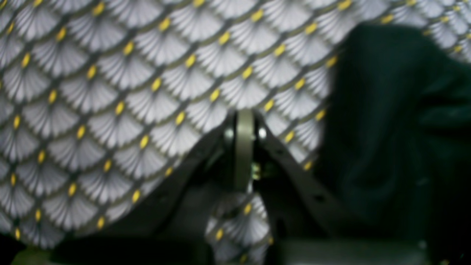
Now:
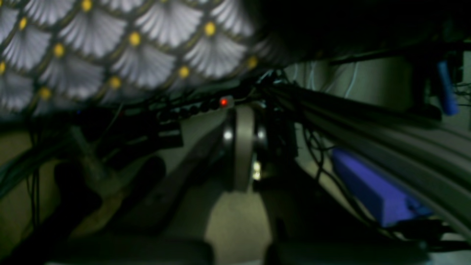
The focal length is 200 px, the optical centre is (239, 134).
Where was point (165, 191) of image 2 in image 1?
on the gripper
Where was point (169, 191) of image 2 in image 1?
on the gripper
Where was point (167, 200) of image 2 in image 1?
on the gripper
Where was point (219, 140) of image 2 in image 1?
on the gripper
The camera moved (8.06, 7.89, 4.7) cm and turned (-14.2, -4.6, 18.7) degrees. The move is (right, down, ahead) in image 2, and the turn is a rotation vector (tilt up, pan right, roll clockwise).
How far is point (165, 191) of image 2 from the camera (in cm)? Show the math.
Same point in image 1: it moves with the camera, so can't triangulate
Depth by eye ≈ 6.5 cm
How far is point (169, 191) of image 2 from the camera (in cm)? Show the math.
Same point in image 1: it moves with the camera, so can't triangulate
Depth by eye ≈ 6.5 cm
